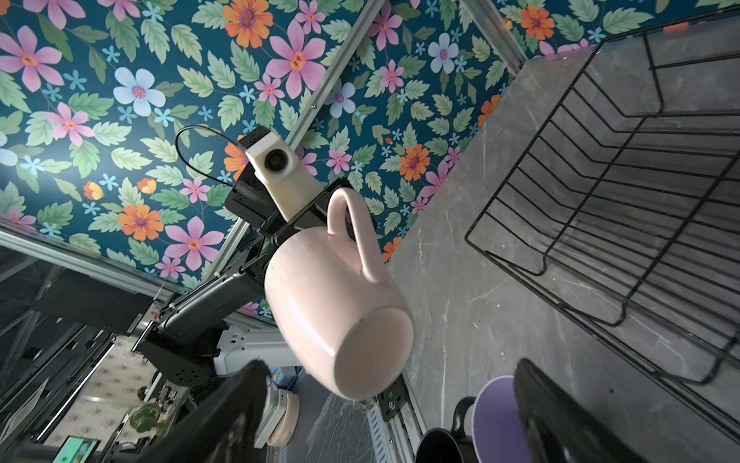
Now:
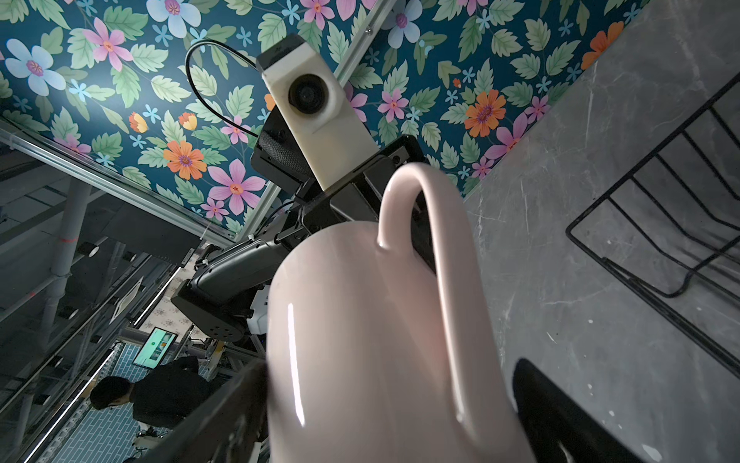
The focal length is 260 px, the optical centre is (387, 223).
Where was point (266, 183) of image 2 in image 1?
[225, 236]
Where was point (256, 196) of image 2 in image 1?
[215, 250]
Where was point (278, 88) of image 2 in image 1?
[258, 159]
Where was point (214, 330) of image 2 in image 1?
[180, 375]
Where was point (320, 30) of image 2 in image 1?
[273, 106]
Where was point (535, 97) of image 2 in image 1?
[450, 148]
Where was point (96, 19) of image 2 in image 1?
[60, 103]
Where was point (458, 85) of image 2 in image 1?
[390, 142]
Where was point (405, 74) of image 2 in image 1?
[346, 136]
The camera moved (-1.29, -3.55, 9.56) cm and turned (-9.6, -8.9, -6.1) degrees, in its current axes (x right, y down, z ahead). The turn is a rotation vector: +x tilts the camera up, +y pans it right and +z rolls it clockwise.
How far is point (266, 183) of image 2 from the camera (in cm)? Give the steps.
In image 1: (225, 236)
Lens distortion: small
Without the rotation = (225, 236) rotated by (9.6, 8.9, 6.1) degrees = (277, 179)
Disparity in x = 277 - 266 = 11 px
Pixels from centre = 277 - 387 = -110 px
Depth = (focal length · move right - pixels from centre · move ahead) / disparity = (260 · (-1.29) - (-110) · 9.56) / 11 = (-335.4 - (-1051.6)) / 11 = 716.2 / 11 = 65.1 cm
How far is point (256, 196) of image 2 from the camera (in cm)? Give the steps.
In image 1: (215, 250)
Lens distortion: small
Without the rotation = (215, 250) rotated by (9.6, 8.9, 6.1) degrees = (268, 191)
Disparity in x = 268 - 256 = 12 px
Pixels from centre = 268 - 387 = -119 px
Depth = (focal length · move right - pixels from centre · move ahead) / disparity = (260 · (-1.29) - (-119) · 9.56) / 12 = (-335.4 - (-1137.64)) / 12 = 802.24 / 12 = 66.9 cm
